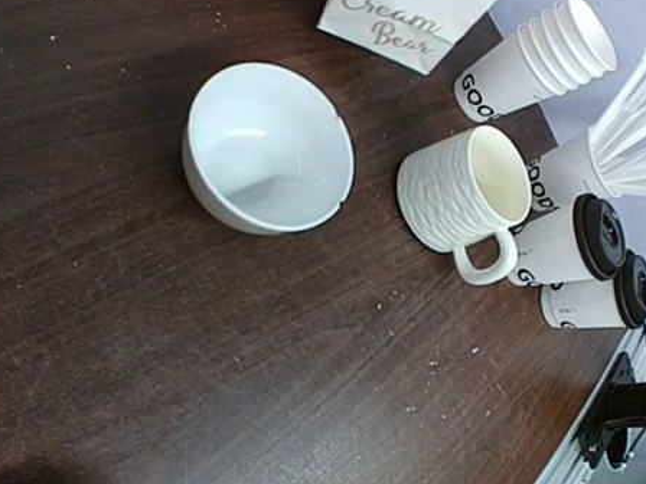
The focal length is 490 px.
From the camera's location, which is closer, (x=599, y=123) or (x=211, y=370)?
(x=211, y=370)

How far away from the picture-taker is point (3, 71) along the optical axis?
27.0 centimetres

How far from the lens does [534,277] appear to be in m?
0.478

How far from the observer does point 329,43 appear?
0.442m

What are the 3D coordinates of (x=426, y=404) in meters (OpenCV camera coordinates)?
(0.089, 0.139, 0.395)

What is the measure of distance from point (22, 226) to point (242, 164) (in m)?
0.159

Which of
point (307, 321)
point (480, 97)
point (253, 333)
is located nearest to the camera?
point (253, 333)

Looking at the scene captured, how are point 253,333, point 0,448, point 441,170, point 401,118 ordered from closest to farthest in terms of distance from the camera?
point 0,448 → point 253,333 → point 441,170 → point 401,118

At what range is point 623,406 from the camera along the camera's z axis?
533 mm

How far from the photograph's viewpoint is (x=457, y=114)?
526mm

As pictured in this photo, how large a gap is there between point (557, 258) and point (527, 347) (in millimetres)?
115

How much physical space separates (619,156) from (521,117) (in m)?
0.178

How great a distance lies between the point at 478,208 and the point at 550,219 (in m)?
0.128

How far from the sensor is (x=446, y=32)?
37.4cm

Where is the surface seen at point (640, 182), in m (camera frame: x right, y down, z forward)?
(0.353, -0.071, 0.459)

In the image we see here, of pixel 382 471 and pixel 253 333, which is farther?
pixel 382 471

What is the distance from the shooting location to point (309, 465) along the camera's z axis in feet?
1.058

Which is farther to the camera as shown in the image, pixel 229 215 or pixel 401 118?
pixel 401 118

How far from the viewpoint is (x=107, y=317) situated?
0.904 ft

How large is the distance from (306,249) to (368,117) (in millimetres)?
154

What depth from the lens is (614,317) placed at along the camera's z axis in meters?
0.448

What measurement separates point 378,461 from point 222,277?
19.0cm

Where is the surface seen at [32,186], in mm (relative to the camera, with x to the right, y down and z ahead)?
(-182, -37, 267)
